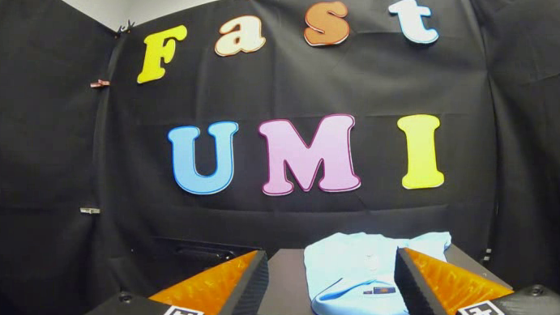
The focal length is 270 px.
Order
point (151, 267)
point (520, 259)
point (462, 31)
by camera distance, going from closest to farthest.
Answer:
point (520, 259) → point (462, 31) → point (151, 267)

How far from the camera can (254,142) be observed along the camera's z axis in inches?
39.40

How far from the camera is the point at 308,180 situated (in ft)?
3.088

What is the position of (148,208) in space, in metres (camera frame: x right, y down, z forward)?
(-0.602, 0.265, 1.080)

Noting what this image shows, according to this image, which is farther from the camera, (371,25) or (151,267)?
(151,267)

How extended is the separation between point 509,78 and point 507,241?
29.05 inches

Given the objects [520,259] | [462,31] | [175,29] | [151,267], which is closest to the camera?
[520,259]

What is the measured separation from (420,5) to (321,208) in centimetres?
110.5

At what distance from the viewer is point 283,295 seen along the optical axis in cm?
38.3

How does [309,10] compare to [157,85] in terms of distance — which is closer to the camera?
[309,10]

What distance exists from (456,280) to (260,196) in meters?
0.906

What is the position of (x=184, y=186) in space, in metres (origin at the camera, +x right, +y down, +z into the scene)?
(-0.399, 0.140, 1.048)

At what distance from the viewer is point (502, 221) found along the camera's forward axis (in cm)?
72.5

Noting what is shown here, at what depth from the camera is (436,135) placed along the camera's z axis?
83.9 centimetres

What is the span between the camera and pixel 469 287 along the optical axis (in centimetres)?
7.8

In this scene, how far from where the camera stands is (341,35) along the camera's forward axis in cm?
96.5

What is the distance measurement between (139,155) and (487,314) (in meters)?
1.291

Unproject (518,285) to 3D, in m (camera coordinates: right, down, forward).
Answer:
(0.825, 0.582, 0.559)

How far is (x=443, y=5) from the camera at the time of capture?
859mm

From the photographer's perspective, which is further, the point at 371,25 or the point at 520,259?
the point at 371,25

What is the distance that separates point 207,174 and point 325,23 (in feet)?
2.841

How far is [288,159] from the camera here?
0.965 m

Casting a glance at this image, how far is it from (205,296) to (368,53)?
106.0 centimetres
